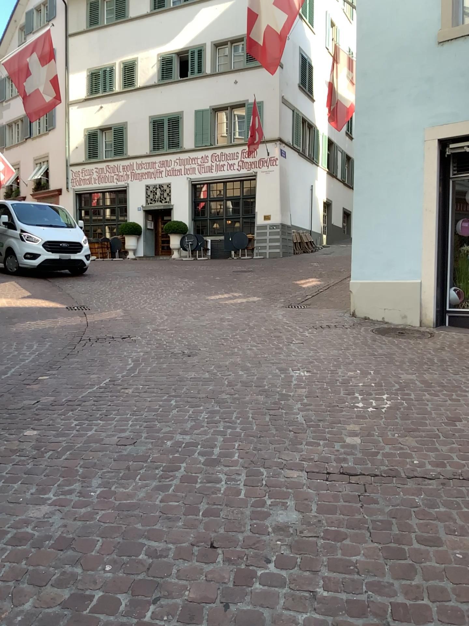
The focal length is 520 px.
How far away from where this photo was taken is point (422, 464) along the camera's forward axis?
2.83 meters

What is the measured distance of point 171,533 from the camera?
2.28m

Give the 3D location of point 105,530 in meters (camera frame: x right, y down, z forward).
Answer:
(-0.58, 0.98, 2.32)

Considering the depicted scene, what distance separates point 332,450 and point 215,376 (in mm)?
1760

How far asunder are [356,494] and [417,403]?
4.77 ft

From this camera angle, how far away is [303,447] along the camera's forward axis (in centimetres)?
311

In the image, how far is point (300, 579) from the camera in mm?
1971

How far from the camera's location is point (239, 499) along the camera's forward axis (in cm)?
255

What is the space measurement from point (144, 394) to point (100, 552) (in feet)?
6.84

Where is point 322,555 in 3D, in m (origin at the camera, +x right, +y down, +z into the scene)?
(0.35, 0.99, 2.11)

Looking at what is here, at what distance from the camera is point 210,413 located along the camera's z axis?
12.3 ft

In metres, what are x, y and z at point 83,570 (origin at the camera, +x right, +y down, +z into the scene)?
(-0.61, 1.03, 2.07)

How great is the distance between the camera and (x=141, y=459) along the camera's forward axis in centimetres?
302

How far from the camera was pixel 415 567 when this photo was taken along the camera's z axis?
2.02 metres

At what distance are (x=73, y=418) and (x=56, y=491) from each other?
42.3 inches

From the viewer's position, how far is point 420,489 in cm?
258
